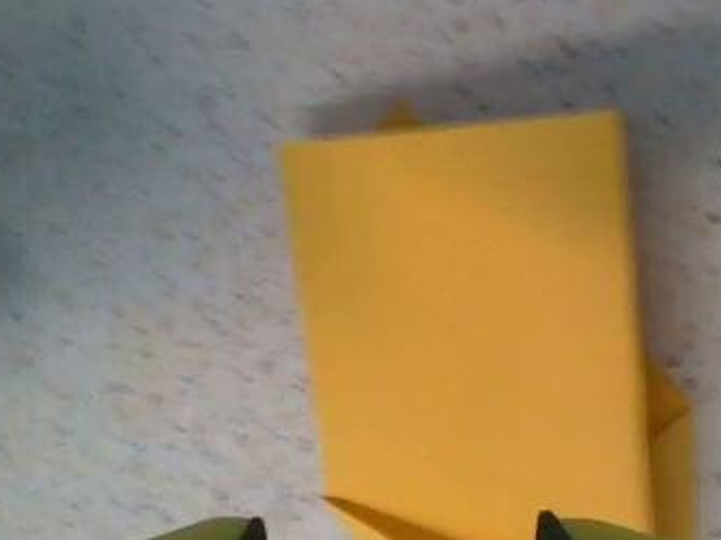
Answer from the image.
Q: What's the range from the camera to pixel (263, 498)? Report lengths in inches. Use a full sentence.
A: The distance between the lens and pixel (263, 498) is 9.7 in.
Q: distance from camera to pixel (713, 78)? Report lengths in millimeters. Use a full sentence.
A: The distance between the lens and pixel (713, 78) is 171 mm.
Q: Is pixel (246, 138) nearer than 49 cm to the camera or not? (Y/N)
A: Y
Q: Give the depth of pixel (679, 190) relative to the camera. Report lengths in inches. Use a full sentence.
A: Pixel (679, 190) sits 6.9 in from the camera.
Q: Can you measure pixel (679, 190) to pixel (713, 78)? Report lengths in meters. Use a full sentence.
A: Pixel (679, 190) and pixel (713, 78) sit about 0.024 m from each other.
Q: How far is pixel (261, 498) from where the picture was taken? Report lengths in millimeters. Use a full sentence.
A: Relative to the camera, pixel (261, 498) sits at a depth of 246 mm.
